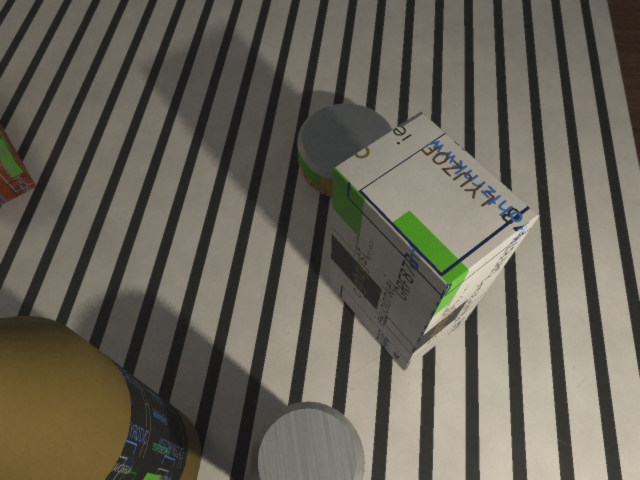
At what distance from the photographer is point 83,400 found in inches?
7.66

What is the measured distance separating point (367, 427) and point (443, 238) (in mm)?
176

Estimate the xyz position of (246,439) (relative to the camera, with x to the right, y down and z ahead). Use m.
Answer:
(-0.052, 0.141, 0.370)

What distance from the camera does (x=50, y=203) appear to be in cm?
46.4

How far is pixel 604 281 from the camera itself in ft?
1.39

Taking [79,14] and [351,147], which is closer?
[351,147]

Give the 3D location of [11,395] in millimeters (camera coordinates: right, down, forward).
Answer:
(-99, 50, 169)

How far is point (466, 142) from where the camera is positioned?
0.49m

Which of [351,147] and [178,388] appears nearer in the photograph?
[178,388]

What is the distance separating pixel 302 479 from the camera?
23.6 cm

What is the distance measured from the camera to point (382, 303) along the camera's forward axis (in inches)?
13.54

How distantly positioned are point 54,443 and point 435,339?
0.26 m

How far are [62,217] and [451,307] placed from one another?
1.121ft

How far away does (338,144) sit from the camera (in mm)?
448

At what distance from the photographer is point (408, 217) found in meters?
0.27

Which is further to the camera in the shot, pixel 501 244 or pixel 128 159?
pixel 128 159

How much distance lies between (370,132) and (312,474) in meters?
0.30
